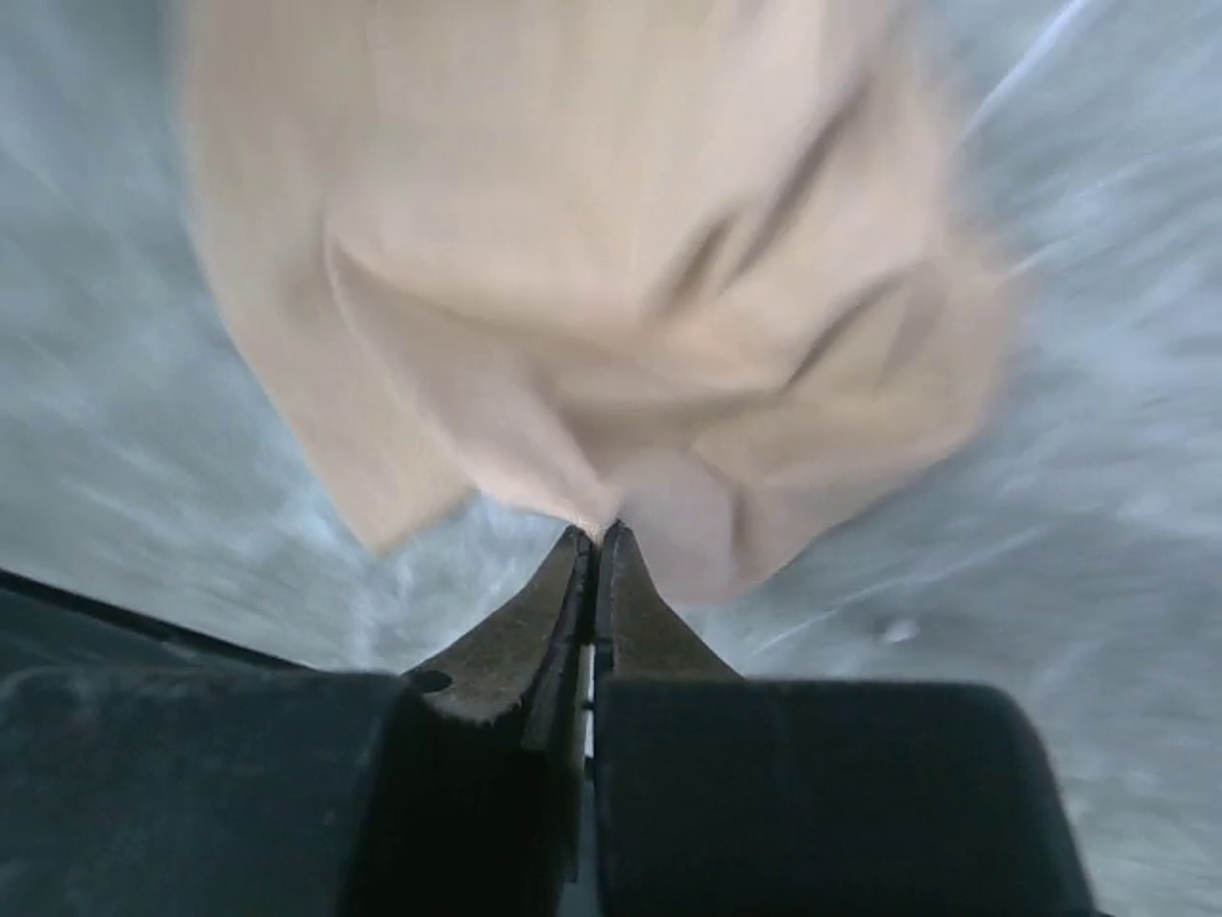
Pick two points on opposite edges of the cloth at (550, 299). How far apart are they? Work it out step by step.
Real size ≈ 25.3 cm
Opposite edges: (218, 299), (1003, 299)
Apparent size = 1003 - 218 = 785 px
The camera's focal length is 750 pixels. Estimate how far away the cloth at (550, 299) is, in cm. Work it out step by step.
Distance from the camera = focal length · real size / apparent size = 750 · 25.3 / 785 = 24.2 cm
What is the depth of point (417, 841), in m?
0.04
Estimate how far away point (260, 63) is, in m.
0.24
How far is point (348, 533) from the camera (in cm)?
25.8
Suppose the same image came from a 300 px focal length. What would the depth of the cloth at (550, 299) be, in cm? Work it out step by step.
Distance from the camera = focal length · real size / apparent size = 300 · 25.3 / 785 = 9.7 cm
